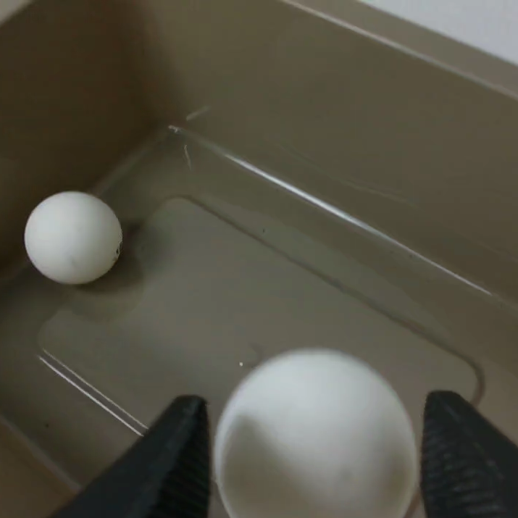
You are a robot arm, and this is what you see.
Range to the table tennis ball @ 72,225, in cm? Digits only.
27.7
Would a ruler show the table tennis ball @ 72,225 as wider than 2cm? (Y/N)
Y
